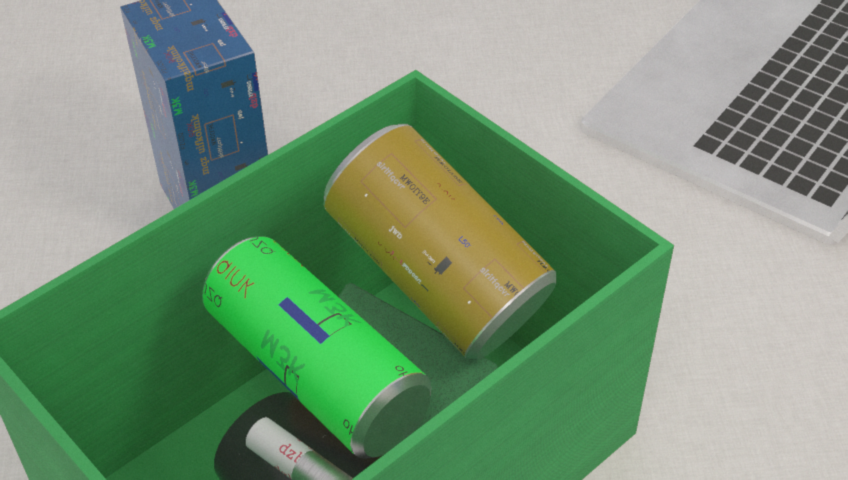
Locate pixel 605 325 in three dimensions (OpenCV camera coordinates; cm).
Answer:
(9.4, 4.4, 62.9)

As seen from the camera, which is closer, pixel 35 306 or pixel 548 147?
pixel 35 306

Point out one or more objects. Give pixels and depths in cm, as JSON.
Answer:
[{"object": "box", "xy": [195, 93], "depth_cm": 76.3}]

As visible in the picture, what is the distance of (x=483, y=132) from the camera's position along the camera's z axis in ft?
2.32

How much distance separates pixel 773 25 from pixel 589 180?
0.24 metres

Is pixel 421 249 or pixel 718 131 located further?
pixel 718 131

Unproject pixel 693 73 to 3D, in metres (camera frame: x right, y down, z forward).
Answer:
(0.217, -0.134, 0.983)

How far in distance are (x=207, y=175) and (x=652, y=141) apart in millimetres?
339

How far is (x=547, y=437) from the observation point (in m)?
0.66

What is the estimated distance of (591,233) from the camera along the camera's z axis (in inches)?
26.64

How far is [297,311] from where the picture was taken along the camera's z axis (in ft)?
2.05

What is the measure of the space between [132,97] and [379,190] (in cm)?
41.8

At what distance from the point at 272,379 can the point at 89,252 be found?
18.2 centimetres

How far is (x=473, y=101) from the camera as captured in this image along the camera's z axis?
38.59 inches

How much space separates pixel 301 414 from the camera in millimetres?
672

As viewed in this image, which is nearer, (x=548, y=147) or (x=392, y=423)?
(x=392, y=423)

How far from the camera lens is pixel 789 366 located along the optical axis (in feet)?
2.60

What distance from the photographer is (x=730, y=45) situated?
1008 mm
